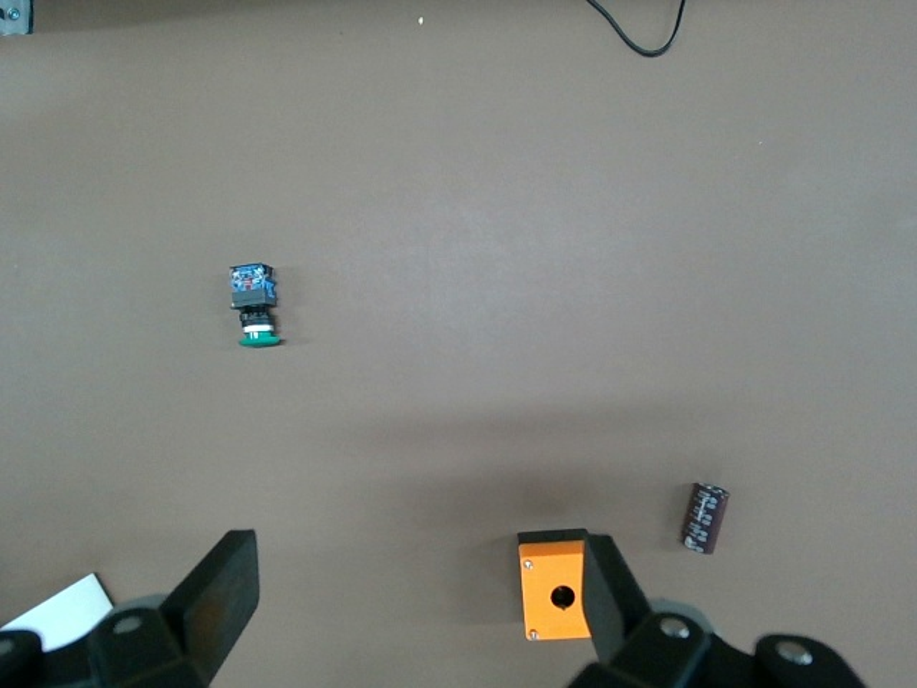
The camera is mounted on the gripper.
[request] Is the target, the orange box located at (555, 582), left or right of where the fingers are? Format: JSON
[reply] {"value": "right"}
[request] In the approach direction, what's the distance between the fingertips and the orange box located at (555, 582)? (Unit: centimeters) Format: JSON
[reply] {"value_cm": 32.3}
